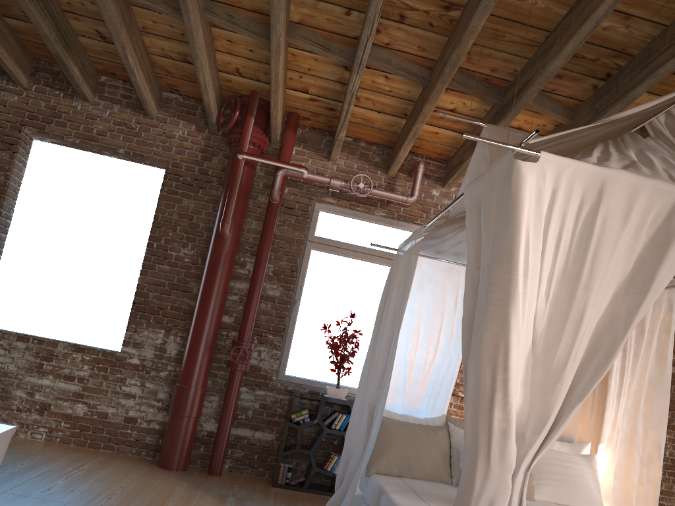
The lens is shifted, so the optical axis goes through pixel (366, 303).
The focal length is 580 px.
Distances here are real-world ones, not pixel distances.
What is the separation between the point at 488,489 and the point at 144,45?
4469mm

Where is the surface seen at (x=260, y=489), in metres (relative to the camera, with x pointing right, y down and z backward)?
(-0.89, 1.57, -4.90)

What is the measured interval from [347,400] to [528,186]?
11.5 ft

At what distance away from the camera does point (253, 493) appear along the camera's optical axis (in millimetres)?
4740

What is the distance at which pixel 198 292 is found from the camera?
520 centimetres

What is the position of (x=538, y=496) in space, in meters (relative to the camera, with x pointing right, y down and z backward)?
(1.20, 1.35, -4.05)

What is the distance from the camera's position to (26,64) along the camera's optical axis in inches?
207

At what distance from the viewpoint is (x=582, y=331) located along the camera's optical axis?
7.14 feet

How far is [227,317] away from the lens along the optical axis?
5.44m

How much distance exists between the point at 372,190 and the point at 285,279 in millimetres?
1170

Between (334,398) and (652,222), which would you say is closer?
(652,222)

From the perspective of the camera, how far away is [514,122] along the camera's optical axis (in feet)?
16.1

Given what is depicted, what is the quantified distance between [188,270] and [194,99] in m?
1.66

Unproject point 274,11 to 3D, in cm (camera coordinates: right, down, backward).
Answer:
(-58, -181, -360)

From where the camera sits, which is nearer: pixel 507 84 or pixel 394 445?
pixel 394 445

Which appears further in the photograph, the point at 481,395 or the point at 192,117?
the point at 192,117

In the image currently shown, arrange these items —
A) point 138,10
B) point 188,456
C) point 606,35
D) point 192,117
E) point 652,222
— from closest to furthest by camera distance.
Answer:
1. point 652,222
2. point 606,35
3. point 138,10
4. point 188,456
5. point 192,117

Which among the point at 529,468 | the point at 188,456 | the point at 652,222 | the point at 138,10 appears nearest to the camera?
the point at 529,468

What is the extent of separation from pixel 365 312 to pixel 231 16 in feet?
9.31

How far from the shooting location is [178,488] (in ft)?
14.5

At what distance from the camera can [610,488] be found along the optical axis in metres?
4.25

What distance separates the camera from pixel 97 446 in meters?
5.17

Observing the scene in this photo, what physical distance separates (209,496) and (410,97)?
3.54 metres
